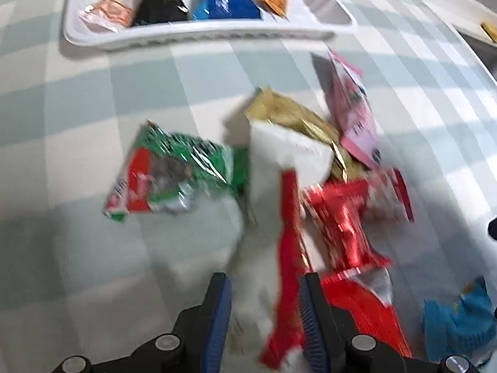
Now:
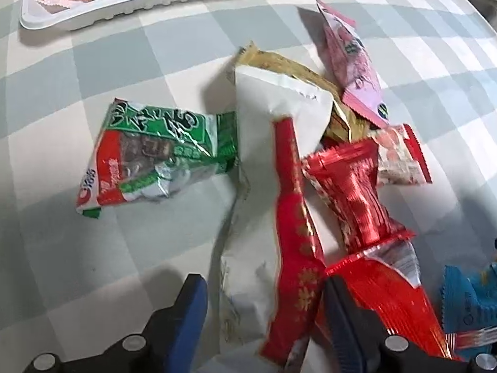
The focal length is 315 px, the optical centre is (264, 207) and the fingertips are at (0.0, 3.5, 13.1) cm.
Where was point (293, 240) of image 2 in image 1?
[291, 270]
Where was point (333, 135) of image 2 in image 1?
[331, 174]
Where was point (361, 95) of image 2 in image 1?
[358, 141]
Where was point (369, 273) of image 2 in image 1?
[348, 291]
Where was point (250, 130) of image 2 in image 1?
[260, 177]
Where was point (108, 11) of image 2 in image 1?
[144, 38]
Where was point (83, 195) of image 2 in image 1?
[113, 201]
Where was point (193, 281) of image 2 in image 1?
[219, 279]
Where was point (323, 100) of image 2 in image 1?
[324, 154]
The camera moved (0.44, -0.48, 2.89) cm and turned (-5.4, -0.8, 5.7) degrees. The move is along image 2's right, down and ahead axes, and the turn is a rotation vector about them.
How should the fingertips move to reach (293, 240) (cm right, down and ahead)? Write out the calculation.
Same point in image 1: (291, 270)
Lens distortion: small
Corrected for the turn = (291, 270) rotated by (5.4, 0.8, -5.7) degrees = (300, 237)
Disparity in x = 300 - 293 = 7 px, too small to triangulate
Depth ≈ 12.2 cm
Right of the camera = (x - centre x) × depth / focal length = (293 - 264) × 12.2 / 315 = 1.1 cm
Down from the camera = (y - centre y) × depth / focal length = (240 - 207) × 12.2 / 315 = 1.3 cm
Offset = (right, down, depth) - fingertips = (1.1, 1.3, 12.2) - (0.0, 3.5, 13.1) = (1.1, -2.2, -0.9) cm
Between the fingers? no
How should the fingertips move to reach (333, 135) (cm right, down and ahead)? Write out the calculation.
Same point in image 1: (331, 174)
Lens distortion: small
Corrected for the turn = (331, 174) rotated by (5.4, 0.8, -5.7) degrees = (332, 137)
Disparity in y = 137 - 135 = 2 px, too small to triangulate
Depth ≈ 17.6 cm
Right of the camera ≈ 4.0 cm
Down from the camera ≈ -4.1 cm
Offset = (right, down, depth) - fingertips = (4.0, -4.1, 17.6) - (0.0, 3.5, 13.1) = (4.0, -7.6, 4.5) cm
Between the fingers? no
